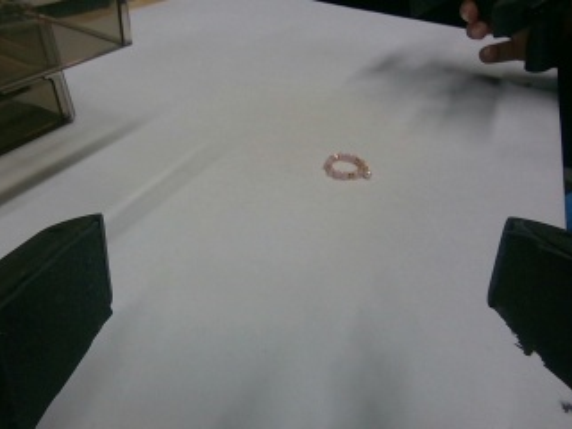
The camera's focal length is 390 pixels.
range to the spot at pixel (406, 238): 21.1 centimeters
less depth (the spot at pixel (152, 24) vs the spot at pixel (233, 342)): the spot at pixel (233, 342)
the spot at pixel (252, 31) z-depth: 45.7 centimeters
